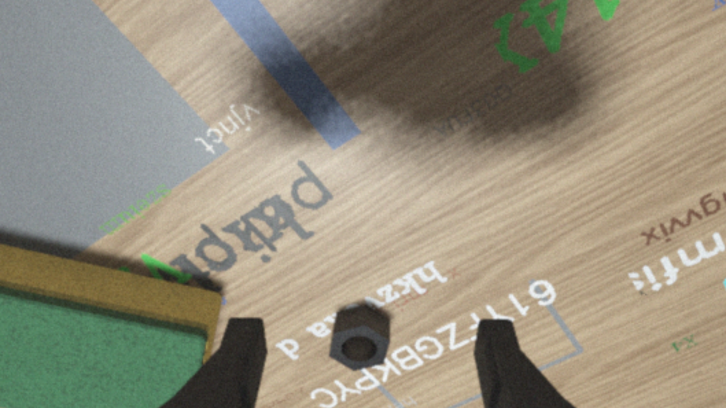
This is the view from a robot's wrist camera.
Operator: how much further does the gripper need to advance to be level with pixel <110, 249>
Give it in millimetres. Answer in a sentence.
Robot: Along the tool axis, pixel <110, 249> sits beyond the tool tip by 82 millimeters.
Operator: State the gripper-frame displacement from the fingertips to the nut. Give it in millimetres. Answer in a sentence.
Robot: To land the fingertips on the nut, translate the gripper 8 millimeters left, 87 millimeters down and 74 millimeters forward.
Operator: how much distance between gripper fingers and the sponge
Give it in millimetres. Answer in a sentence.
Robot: From the fingertips, the distance to the sponge comes to 143 millimeters.
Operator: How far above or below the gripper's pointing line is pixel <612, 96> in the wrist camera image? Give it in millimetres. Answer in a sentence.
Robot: From the hand camera's perspective, pixel <612, 96> is offset from the gripper centerline by 35 millimeters up.
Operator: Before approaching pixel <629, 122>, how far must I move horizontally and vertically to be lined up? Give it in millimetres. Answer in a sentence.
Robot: The horizontal and vertical correction to target pixel <629, 122> is 97 millimeters right and 24 millimeters up.
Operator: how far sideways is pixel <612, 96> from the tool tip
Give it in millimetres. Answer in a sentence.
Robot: For the fingers to line up with pixel <612, 96>, the hand should shift 88 millimeters right.
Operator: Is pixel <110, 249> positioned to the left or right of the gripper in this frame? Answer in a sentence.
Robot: In the photo, pixel <110, 249> is found to the left of the gripper.
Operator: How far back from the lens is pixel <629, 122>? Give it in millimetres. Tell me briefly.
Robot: The range from the camera to pixel <629, 122> is 199 millimeters.
